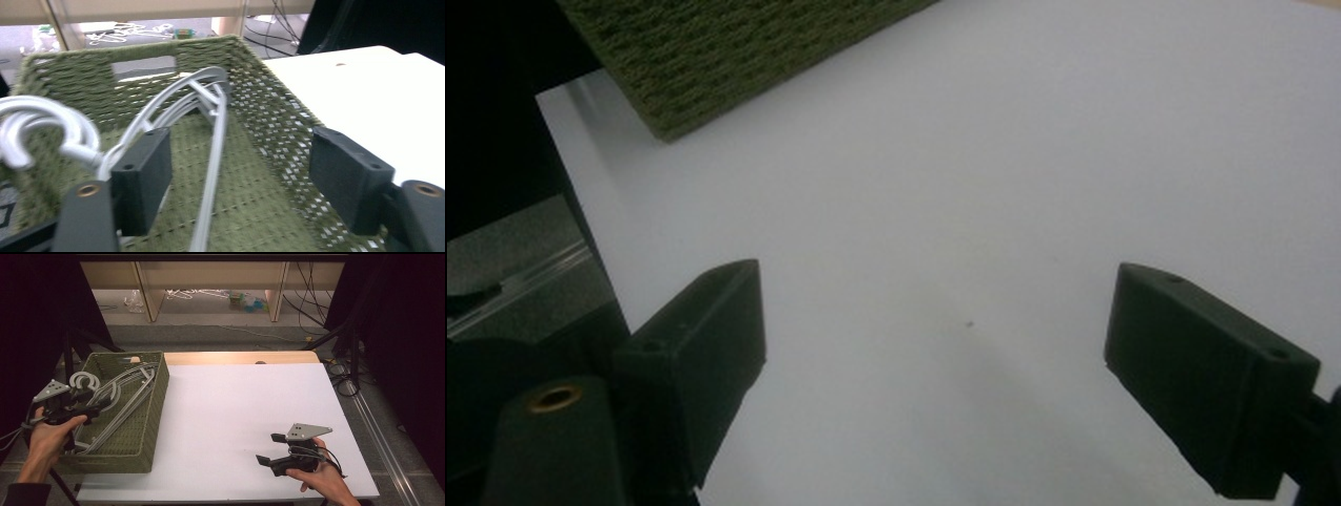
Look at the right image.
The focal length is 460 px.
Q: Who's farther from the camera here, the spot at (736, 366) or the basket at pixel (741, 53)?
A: The basket at pixel (741, 53)
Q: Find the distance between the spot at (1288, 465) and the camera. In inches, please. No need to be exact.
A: 3in
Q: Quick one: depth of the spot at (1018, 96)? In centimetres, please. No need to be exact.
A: 32cm
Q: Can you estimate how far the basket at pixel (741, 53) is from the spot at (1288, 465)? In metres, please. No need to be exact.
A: 0.38m
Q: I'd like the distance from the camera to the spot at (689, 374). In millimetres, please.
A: 68mm
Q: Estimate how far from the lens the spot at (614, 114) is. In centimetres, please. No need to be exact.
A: 39cm
